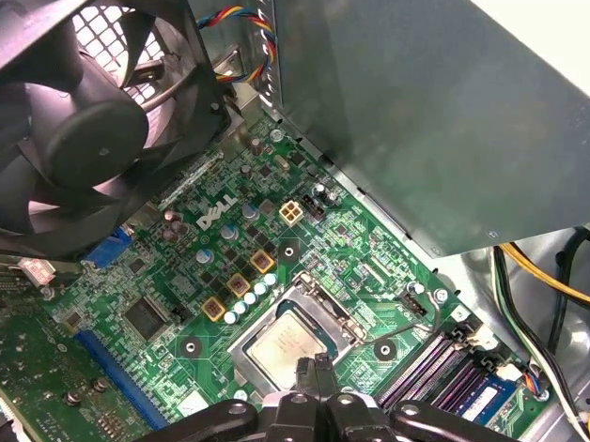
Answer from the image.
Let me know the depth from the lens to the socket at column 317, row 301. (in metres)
0.203 m.

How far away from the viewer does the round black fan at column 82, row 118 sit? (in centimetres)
10.7 cm.

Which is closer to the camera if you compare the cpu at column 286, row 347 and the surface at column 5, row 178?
The surface at column 5, row 178.

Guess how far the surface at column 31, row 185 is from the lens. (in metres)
0.121 m.

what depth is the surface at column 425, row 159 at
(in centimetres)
14.6 cm.

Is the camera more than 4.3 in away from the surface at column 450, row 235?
Yep.

